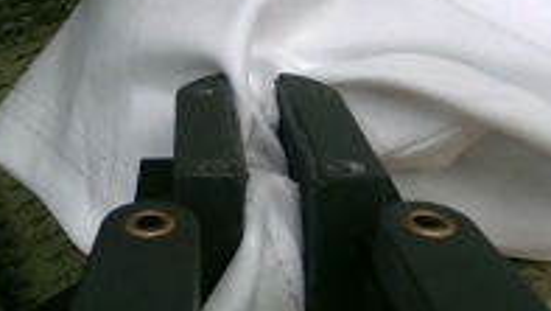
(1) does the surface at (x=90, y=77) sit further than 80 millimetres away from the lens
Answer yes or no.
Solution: Yes.
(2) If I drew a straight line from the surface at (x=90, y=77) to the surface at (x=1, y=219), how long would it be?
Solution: Approximately 174 millimetres.
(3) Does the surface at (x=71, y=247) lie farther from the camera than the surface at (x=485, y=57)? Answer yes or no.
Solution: Yes.
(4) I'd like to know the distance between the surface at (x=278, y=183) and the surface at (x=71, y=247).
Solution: Approximately 203 millimetres.
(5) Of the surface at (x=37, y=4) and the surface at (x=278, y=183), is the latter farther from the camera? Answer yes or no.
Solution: No.
